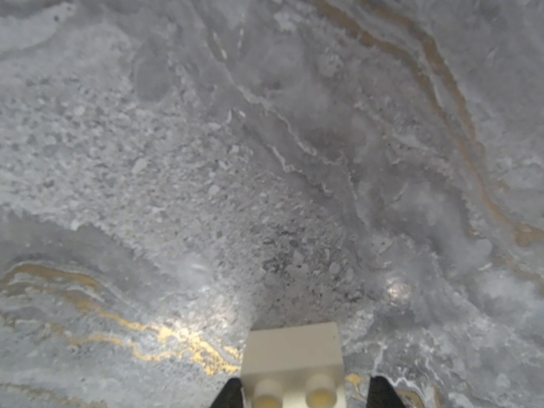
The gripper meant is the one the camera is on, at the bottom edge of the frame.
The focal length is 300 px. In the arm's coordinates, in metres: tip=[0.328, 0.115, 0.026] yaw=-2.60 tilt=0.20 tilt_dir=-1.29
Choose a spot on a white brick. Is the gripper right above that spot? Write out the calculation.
White brick: pixel (295, 394)
Spot straight below the gripper: (311, 396)
Gap right in the image ≈ -0.005 m
Gap up in the image ≈ 0.003 m
Image right, in the arm's axes = (cos(yaw), sin(yaw)) = (cos(-2.60), sin(-2.60)) = (-0.857, -0.516)
Image up, in the arm's axes = (-sin(yaw), cos(yaw)) = (0.516, -0.857)
Move = gap right × image right + gap up × image up = -0.005 × (-0.857, -0.516) + 0.003 × (0.516, -0.857) = (0.006, 0.000) m
Goal = tip + move = (0.328, 0.115) + (0.006, 0.000) = (0.334, 0.115) m
Length of the move = √(0.006² + 0.000²) = 0.006 m
Lined up (within 0.02 m)? 0.006 < 0.02, so yes
